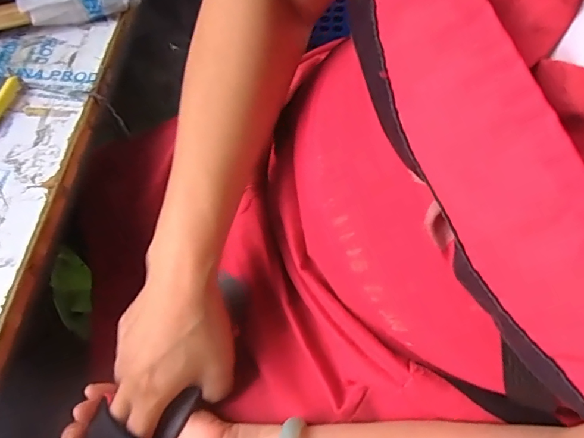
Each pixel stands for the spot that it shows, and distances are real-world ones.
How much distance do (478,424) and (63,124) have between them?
0.422 m

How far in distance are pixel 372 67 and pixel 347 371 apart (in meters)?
0.209

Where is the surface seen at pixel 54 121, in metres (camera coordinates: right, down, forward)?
(-0.225, -0.093, 0.409)

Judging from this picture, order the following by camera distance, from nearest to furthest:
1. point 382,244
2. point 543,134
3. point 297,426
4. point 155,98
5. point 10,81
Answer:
1. point 543,134
2. point 382,244
3. point 297,426
4. point 10,81
5. point 155,98

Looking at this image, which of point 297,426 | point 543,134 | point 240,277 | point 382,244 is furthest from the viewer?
point 240,277

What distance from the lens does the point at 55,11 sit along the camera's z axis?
459mm

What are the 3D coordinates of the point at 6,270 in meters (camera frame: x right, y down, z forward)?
(-0.221, 0.040, 0.332)

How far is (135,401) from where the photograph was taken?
0.299 meters

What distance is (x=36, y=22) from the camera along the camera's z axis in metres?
0.457

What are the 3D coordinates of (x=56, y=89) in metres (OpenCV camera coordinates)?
(-0.233, -0.128, 0.428)

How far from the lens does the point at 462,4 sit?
0.156m

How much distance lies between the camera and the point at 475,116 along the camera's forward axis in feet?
0.517

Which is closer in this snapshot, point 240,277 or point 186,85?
point 186,85

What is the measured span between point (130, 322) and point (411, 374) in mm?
197

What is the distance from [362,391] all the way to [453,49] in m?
0.233

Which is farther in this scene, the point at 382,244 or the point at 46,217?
the point at 46,217

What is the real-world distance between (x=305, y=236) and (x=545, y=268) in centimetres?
17.8

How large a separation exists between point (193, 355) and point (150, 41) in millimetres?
674

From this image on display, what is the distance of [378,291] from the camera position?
0.273 m

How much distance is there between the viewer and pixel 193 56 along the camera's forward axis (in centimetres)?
30.9

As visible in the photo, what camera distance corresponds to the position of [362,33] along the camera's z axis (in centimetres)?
20.7

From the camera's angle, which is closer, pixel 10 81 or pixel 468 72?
pixel 468 72

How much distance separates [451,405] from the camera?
0.932ft
